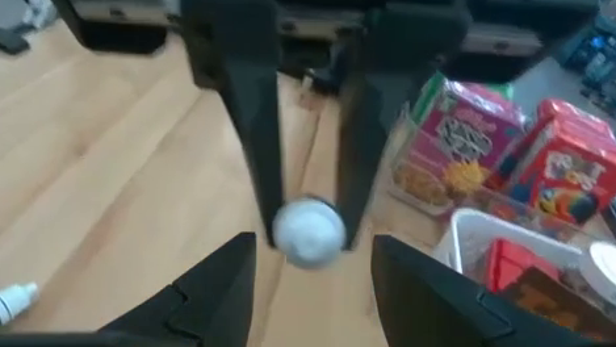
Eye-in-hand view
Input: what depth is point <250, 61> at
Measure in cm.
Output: 13.4
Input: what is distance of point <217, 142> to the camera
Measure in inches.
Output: 16.3
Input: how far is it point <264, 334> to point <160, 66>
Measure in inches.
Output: 13.4
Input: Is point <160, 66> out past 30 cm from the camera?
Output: yep
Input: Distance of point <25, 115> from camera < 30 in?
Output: yep
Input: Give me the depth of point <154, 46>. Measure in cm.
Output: 17.3
